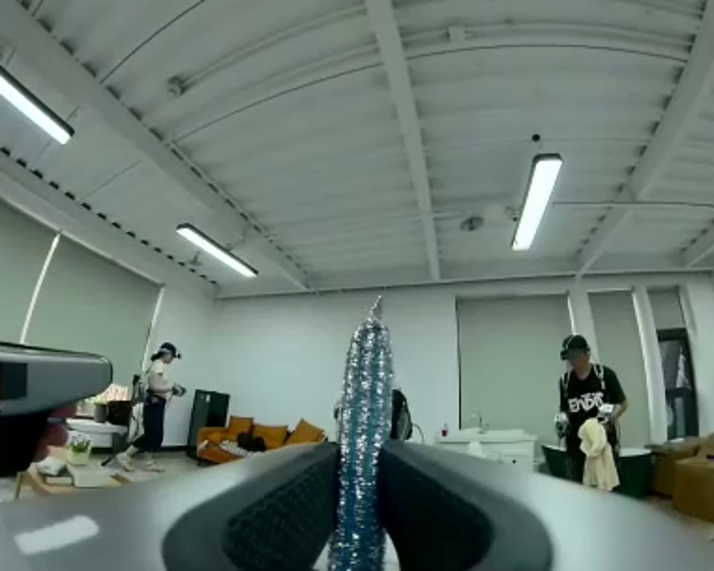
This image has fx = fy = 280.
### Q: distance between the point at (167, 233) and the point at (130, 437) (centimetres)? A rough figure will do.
255 cm

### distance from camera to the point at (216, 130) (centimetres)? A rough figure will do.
174 cm

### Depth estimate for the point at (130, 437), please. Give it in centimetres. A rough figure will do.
267 cm

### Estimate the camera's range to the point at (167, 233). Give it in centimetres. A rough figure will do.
300 cm

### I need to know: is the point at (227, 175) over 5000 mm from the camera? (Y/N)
N

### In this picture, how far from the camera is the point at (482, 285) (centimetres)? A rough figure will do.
336 cm

